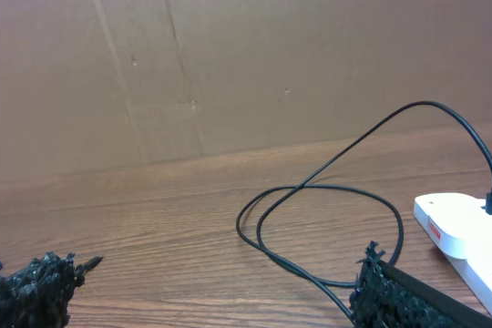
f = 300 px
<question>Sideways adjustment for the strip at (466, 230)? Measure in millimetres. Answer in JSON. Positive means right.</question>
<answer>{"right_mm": 218}</answer>
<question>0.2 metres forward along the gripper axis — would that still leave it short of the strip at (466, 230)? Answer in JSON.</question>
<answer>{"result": false}</answer>
